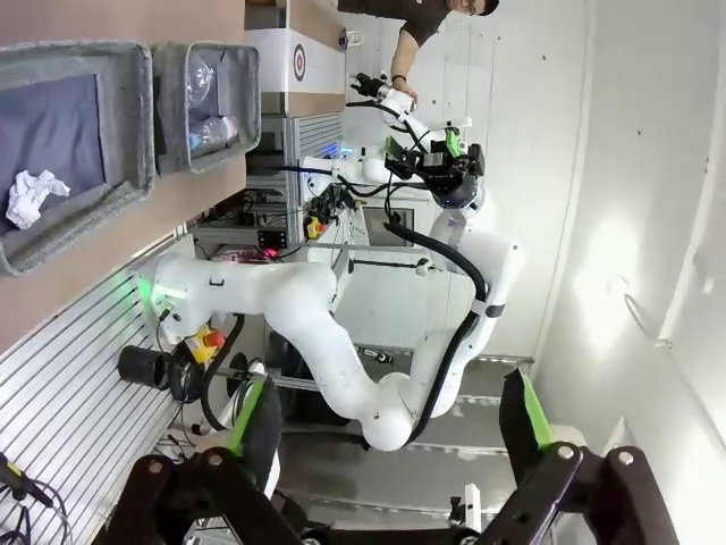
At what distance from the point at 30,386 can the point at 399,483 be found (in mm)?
2879

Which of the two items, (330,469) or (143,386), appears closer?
(143,386)

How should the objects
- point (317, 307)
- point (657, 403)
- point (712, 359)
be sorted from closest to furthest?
point (317, 307)
point (712, 359)
point (657, 403)

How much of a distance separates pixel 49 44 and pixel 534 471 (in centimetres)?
48.2

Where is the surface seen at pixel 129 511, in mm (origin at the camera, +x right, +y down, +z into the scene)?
(-56, 55, 75)

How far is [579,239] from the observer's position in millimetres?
3128

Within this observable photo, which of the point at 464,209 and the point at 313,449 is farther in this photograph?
the point at 313,449

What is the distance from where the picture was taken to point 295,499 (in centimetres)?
279.8

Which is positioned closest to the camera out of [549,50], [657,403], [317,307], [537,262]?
[317,307]

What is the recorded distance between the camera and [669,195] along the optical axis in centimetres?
177.5

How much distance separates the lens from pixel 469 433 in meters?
3.29

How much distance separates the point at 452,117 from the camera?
10.366 feet

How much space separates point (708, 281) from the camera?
1.44 meters

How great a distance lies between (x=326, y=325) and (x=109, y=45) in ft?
2.02

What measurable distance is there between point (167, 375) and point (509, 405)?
2.771 feet

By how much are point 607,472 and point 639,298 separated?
2.53 meters

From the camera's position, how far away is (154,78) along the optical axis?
526 millimetres

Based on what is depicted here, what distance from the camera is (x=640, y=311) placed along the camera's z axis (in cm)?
204.9

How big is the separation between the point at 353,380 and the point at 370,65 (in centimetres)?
300.1

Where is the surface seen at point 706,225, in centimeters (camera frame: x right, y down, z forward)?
(160.1, -25.9, 146.8)

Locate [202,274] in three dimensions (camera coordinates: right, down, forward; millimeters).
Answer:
(-358, -13, 844)

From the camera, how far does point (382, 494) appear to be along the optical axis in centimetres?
281.1
